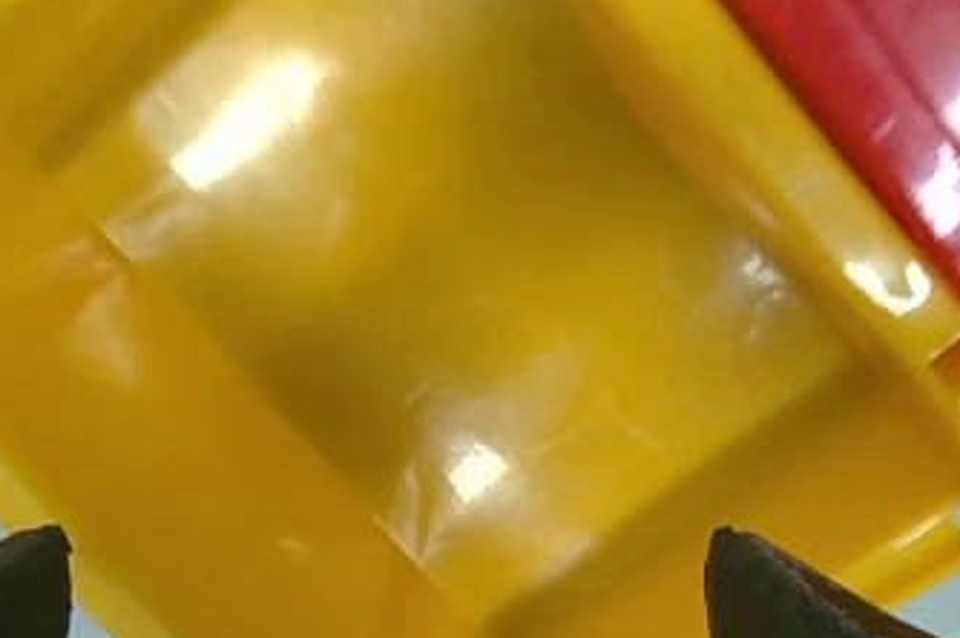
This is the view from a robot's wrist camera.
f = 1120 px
Operator: After spinning the image a full circle, would the yellow bin at (317, 211) lie left or right of centre? Answer in JSON.
Robot: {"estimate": "left"}
Operator: If the yellow bin at (317, 211) were pushed to the right in the image, would it end up nearer the photo's centre? Answer in JSON.
Robot: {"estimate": "yes"}
